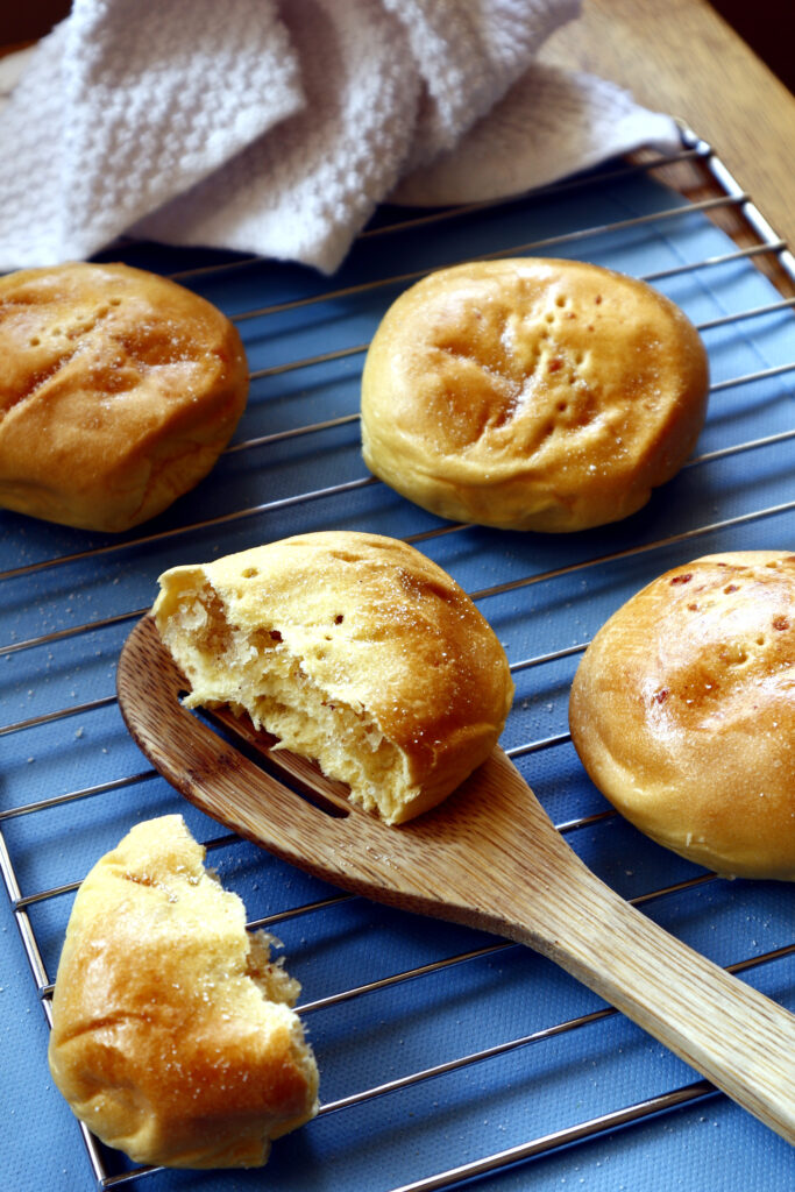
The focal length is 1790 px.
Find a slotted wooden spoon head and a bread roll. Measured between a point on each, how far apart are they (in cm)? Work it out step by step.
Slotted wooden spoon head: pixel (329, 816), depth: about 34.0 cm
Bread roll: pixel (347, 659), depth: about 33.2 cm
Gap in the image plane: about 3.0 cm
Depth gap = 34.0 - 33.2 = 0.8 cm
Straight-line distance = sqrt(gap in the image plane^2 + depth gap^2) = sqrt(3.0^2 + 0.8^2) = 3.1 cm
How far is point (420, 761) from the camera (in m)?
0.328
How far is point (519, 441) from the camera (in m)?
0.377
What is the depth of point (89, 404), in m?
0.377
